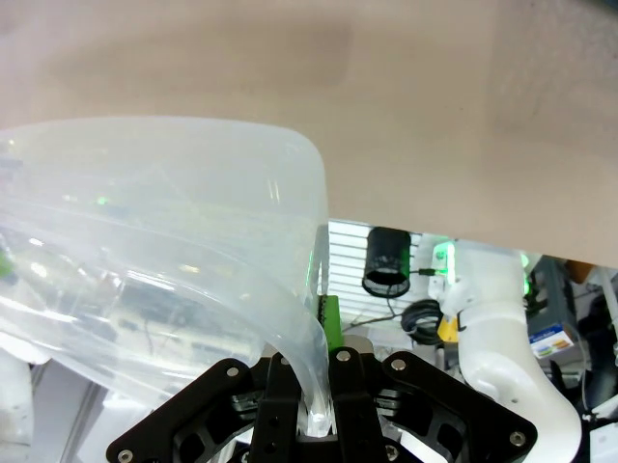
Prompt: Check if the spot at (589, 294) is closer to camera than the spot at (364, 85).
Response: no

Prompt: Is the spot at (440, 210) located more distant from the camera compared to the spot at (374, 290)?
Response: no

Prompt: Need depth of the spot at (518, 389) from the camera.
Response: 364 millimetres

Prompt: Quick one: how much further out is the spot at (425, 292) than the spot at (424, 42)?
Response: 464 millimetres

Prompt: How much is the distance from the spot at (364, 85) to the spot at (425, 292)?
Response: 527 millimetres

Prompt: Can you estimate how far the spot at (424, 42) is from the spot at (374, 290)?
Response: 412 millimetres

